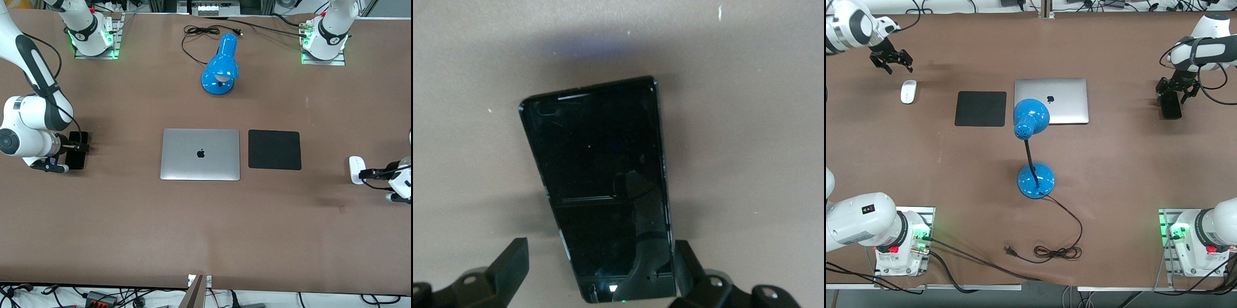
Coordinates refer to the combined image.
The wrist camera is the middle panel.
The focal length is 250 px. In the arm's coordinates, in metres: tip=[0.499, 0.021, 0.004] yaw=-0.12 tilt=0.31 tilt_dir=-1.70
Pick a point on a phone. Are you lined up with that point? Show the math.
Phone: at (599, 186)
Where the gripper would land: (603, 245)
Offset right in the image ≈ 0.000 m
Offset up in the image ≈ 0.048 m
Image right, in the arm's axes = (cos(yaw), sin(yaw)) = (cos(-0.12), sin(-0.12)) = (0.993, -0.120)
Image up, in the arm's axes = (-sin(yaw), cos(yaw)) = (0.120, 0.993)
Move = offset right · image right + offset up · image up = 0.000 · (0.993, -0.120) + 0.048 · (0.120, 0.993) = (0.006, 0.048) m
Goal = tip + move = (0.499, 0.021) + (0.006, 0.048) = (0.505, 0.069) m
Distance to move = √(0.006² + 0.048²) = 0.048 m
Lined up (within 0.02 m)? 0.048 ≥ 0.02, so no
